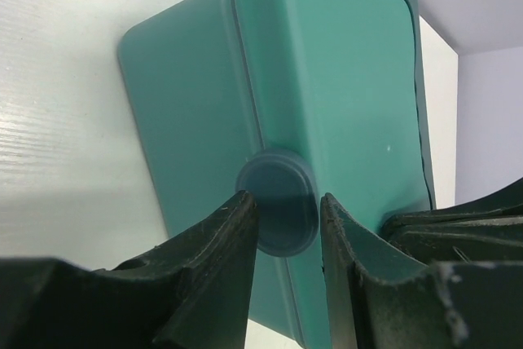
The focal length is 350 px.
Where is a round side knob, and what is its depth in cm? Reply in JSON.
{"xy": [279, 202], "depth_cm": 15.2}
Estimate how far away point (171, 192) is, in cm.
23.9
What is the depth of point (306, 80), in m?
0.153
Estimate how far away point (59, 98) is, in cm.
21.0
